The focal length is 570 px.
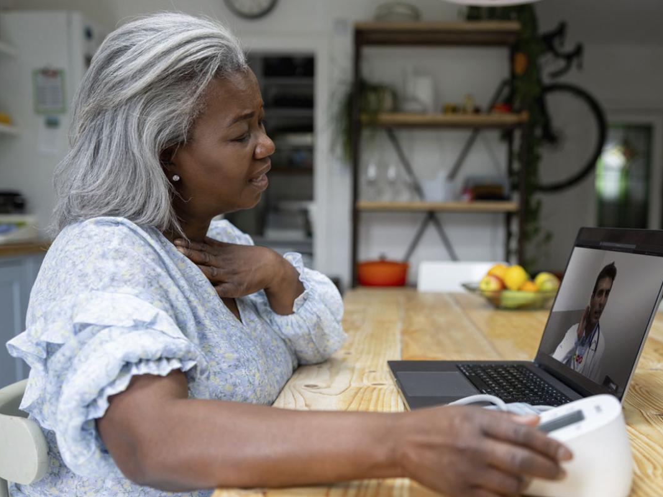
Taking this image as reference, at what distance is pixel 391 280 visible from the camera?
2.98 meters

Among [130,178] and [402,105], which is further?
[402,105]

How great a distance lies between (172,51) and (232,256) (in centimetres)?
35

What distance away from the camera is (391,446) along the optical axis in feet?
1.59

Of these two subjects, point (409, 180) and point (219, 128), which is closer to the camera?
point (219, 128)

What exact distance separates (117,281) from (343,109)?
3155mm

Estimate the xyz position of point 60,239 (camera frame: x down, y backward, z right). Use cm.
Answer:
(-1, -72, -34)

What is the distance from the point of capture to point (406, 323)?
1509 mm

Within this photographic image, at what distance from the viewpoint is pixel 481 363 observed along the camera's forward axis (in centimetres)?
101

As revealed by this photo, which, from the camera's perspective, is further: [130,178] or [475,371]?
[475,371]

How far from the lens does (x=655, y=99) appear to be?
16.2 ft

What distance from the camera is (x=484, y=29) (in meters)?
3.31

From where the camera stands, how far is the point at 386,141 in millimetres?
3789

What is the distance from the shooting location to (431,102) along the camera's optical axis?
140 inches

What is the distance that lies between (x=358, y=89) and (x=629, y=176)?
3.69 metres

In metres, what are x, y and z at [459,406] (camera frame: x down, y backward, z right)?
(0.13, -0.48, 0.11)

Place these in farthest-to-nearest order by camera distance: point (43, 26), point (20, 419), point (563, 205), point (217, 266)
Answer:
point (563, 205)
point (43, 26)
point (217, 266)
point (20, 419)

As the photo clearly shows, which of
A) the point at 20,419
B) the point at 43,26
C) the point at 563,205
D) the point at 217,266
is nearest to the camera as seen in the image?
the point at 20,419

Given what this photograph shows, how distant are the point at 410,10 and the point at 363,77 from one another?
0.54 m

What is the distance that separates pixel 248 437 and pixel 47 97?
11.3ft

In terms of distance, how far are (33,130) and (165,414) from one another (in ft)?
11.4

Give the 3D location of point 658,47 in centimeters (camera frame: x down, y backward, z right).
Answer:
(-174, -486, 283)

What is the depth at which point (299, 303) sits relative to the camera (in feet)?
3.41
